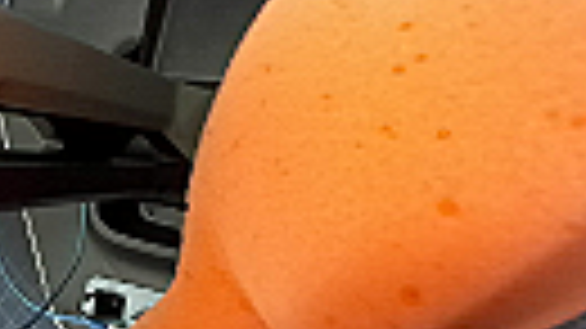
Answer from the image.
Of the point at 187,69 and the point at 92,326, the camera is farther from the point at 187,69.
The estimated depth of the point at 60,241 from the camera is 44 cm.
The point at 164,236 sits 41 cm from the camera.
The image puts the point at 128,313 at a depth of 40 cm.
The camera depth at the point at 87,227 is 43 cm.
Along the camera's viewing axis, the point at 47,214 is 44 cm out.
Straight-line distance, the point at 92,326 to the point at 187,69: 31 cm.
